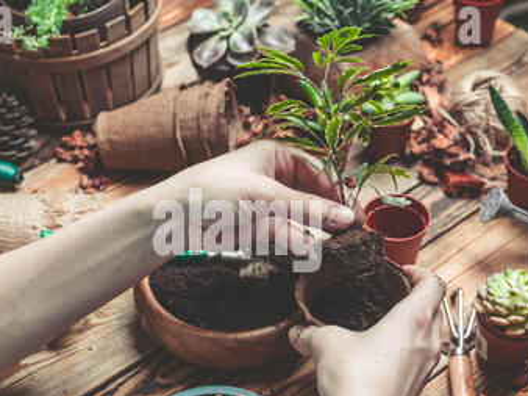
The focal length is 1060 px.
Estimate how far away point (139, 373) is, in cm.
98.2
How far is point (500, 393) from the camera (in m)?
0.953
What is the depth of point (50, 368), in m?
0.987
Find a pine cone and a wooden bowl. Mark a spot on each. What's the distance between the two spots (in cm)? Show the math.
Pine cone: pixel (3, 129), depth ~ 115.3 cm
Wooden bowl: pixel (210, 338), depth ~ 92.4 cm
Difference across the image ~ 31.2 cm
Depth difference = 115.3 - 92.4 = 22.9 cm
Distance = sqrt(difference across the image**2 + depth difference**2) = sqrt(31.2**2 + 22.9**2) = 38.7 cm
